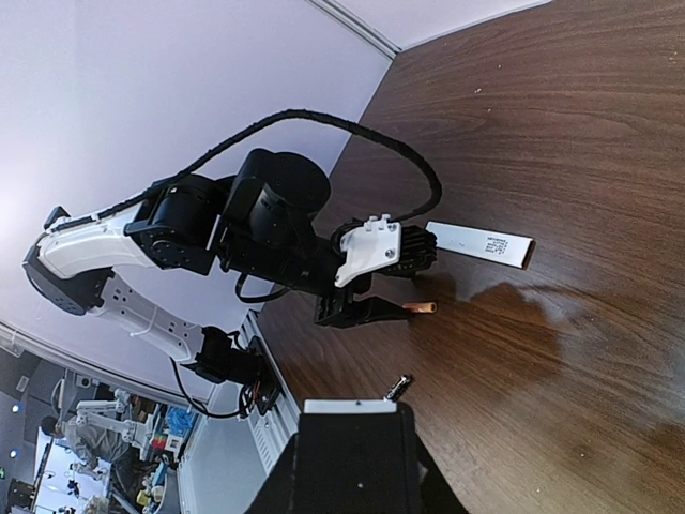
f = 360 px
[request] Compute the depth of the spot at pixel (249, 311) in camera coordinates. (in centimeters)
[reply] 83.1 centimeters.
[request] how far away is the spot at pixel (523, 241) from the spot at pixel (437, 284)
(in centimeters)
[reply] 11.1 centimeters.
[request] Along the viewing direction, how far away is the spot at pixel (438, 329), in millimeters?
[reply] 356 millimeters.
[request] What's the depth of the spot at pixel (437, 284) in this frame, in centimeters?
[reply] 38.5 centimeters.
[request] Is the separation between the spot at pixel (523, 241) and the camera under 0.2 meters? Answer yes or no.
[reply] No.
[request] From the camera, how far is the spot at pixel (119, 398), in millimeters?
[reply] 1134 millimeters.
